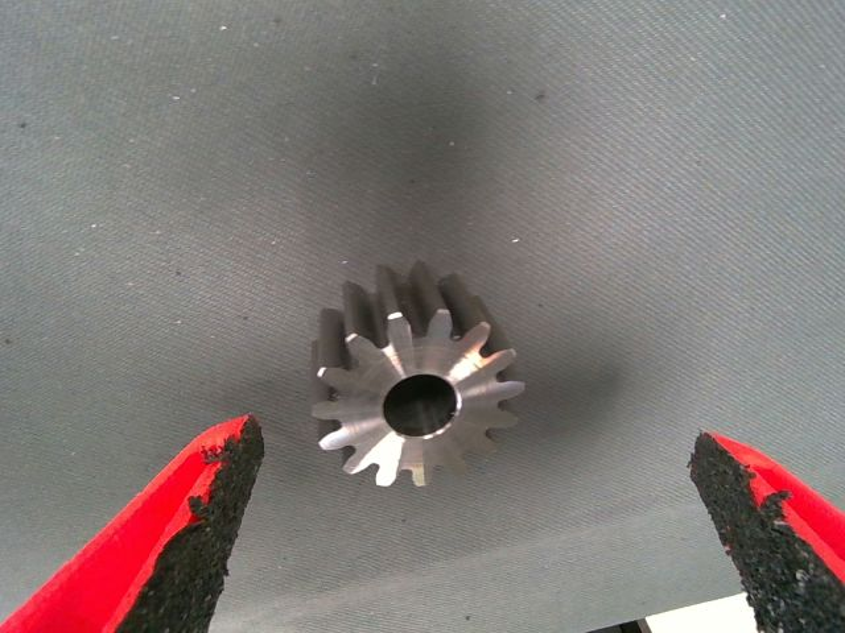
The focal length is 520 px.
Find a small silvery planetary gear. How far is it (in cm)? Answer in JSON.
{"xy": [412, 359], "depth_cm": 9.3}
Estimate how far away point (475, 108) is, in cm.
10.0
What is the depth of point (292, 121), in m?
0.10
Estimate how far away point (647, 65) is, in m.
0.10
